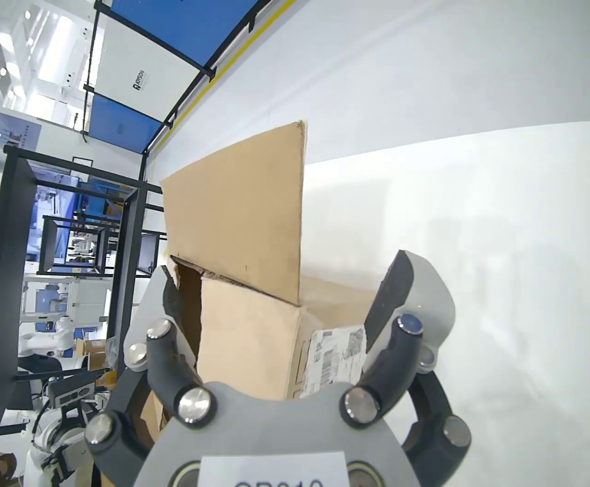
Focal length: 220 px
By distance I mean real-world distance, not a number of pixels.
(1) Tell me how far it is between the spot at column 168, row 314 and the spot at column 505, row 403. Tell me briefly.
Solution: Around 278 mm.
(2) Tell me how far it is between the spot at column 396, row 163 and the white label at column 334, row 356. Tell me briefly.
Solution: Around 237 mm.
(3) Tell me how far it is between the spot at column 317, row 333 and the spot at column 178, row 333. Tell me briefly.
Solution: Around 108 mm.
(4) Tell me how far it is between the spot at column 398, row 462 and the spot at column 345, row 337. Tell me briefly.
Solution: Around 147 mm.
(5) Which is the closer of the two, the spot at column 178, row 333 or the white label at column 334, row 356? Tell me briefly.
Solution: The spot at column 178, row 333 is closest.
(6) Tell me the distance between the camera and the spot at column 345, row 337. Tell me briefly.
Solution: 187 mm.
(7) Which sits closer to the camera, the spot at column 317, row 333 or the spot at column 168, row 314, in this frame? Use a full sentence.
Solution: The spot at column 168, row 314 is closer to the camera.
